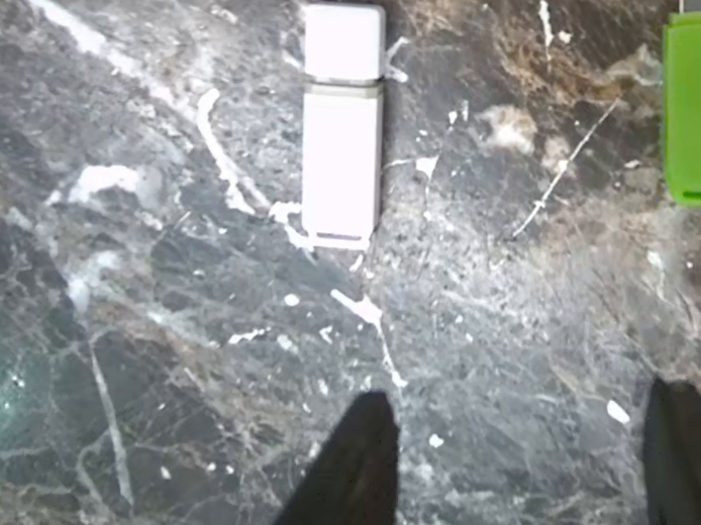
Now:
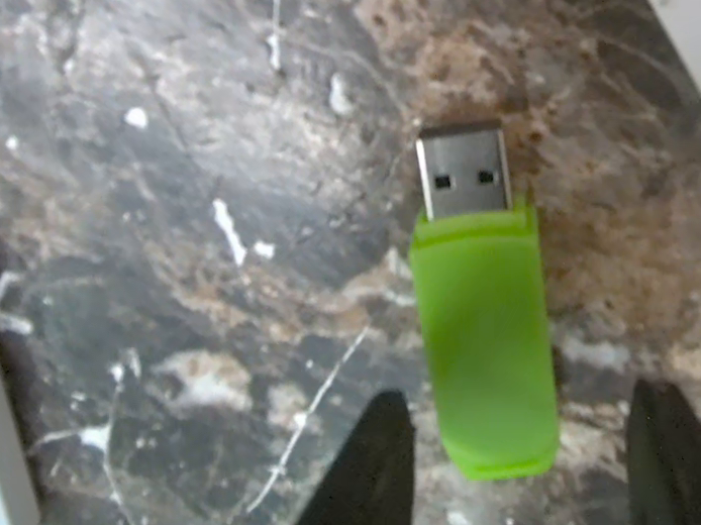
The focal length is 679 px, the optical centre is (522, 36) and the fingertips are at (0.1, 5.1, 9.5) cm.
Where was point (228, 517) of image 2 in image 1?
[499, 239]
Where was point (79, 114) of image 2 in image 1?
out of view
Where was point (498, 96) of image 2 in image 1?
out of view
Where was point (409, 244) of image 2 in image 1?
[655, 42]
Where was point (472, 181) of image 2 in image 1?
out of view
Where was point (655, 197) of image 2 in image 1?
out of view
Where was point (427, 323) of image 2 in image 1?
[671, 81]
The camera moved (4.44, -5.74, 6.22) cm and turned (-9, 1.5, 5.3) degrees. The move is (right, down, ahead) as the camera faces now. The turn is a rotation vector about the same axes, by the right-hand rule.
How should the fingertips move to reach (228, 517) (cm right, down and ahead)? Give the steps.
Match in image 1: (499, 239)
Lens distortion: small
Corrected for the turn = (499, 239) rotated by (9, -1.5, -5.3) degrees = (496, 129)
Disparity in y = 129 - 517 = -388 px
Pixels from centre = 129 - 36 = 93 px
Depth = (focal length * move down - pixels from centre * move ahead) / disparity = (679 * (-5.74) - 93 * 6.22) / (-388) = (-3897.46 - 578.46) / (-388) = -4475.92 / (-388) = 11.5 cm
Right of the camera: about -5.0 cm
Down from the camera: about 7.6 cm
From the fingertips = (right, down, depth) - fingertips = (-5.0, 7.6, 11.5) - (0.1, 5.1, 9.5) = (-5.1, 2.5, 2.0) cm
Is that point where the fingertips would close? no
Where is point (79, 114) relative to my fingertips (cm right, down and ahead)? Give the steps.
Match in image 1: out of view, so can't triangulate
Estimated depth: about 9.8 cm
Right of the camera = (x - centre x) * depth / focal length = (79 - 522) * 9.8 / 679 = -6.4 cm
Down from the camera = (y - centre y) * depth / focal length = (114 - 36) * 9.8 / 679 = 1.1 cm
From the fingertips = (right, down, depth) - fingertips = (-6.4, 1.1, 9.8) - (0.1, 5.1, 9.5) = (-6.5, -4.0, 0.3) cm
Is that point where the fingertips would close? no
